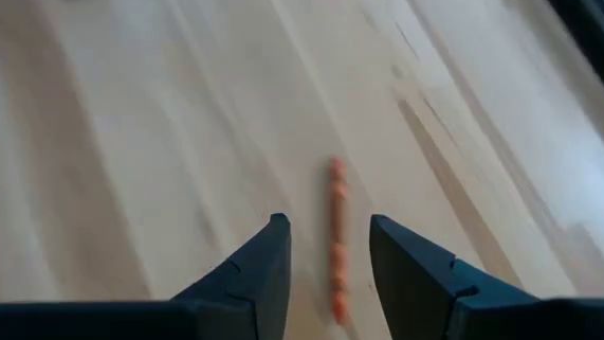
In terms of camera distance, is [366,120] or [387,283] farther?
[366,120]

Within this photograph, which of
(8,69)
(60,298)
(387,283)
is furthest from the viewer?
(8,69)

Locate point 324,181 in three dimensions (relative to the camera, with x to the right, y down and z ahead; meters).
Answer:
(0.013, 0.007, 0.206)

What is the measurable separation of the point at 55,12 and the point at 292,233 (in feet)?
0.680

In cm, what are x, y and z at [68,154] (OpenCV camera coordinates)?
(-13.7, -0.9, 20.0)

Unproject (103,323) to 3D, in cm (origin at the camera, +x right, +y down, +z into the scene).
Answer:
(-2.0, 1.6, 3.5)

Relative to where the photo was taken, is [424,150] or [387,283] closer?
[387,283]

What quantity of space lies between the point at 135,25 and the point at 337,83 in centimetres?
13.6

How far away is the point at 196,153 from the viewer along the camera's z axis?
20.5 cm

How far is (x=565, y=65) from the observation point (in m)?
0.235

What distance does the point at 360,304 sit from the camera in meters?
0.192

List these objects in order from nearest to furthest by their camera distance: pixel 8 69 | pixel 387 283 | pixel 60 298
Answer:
pixel 387 283
pixel 60 298
pixel 8 69

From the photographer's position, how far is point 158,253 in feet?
0.626

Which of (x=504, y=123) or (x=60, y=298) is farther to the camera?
(x=504, y=123)

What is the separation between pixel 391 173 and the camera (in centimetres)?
21.0

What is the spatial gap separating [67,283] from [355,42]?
0.223m

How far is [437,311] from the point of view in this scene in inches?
2.54

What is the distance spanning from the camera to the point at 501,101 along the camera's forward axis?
0.742 feet

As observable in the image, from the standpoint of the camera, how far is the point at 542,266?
0.666 ft

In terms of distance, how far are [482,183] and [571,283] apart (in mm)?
76

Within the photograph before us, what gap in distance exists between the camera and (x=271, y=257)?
7.5cm

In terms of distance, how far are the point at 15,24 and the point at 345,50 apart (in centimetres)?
21.1

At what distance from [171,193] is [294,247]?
0.077 m
